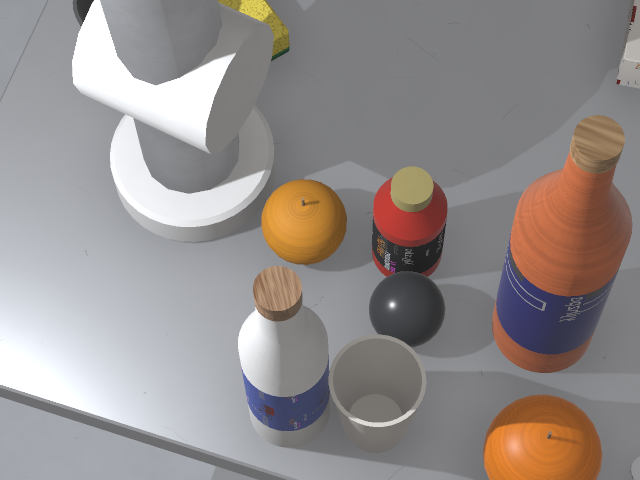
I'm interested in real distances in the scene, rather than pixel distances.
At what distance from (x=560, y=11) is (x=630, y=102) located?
101mm

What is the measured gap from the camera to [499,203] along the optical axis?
49.11 inches

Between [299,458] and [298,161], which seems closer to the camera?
[299,458]

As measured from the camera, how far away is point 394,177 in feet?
3.712

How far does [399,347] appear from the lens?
3.624 feet

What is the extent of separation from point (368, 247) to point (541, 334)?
0.573 ft

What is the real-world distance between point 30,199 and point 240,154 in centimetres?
17.2

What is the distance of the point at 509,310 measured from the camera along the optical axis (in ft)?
3.692

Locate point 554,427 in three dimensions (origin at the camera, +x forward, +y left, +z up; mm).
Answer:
(1092, -161, -129)

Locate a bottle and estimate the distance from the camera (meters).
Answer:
(284, 362), 1.025 meters

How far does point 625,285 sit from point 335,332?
0.225 meters

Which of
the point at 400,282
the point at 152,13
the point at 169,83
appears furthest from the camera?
the point at 400,282

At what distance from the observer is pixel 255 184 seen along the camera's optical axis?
3.998 ft

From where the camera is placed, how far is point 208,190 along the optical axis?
1.217m

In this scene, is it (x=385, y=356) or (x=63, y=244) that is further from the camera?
(x=63, y=244)

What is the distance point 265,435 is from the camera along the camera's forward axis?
1.158m

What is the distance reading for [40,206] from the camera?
1.253m

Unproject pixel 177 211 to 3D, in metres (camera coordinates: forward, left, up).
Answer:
(1.210, 0.108, 0.022)
